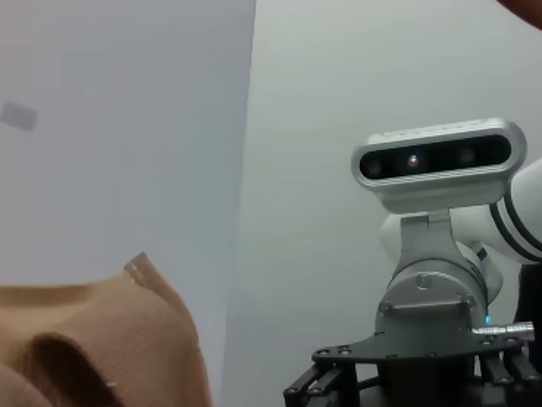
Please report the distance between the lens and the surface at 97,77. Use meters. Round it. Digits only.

0.85

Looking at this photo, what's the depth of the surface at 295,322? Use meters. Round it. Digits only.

2.04

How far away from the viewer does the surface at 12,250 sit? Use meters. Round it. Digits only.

0.84

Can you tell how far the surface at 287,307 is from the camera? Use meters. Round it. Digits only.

2.04

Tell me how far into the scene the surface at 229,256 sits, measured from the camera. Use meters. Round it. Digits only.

0.87

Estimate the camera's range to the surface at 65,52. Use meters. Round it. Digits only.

0.85

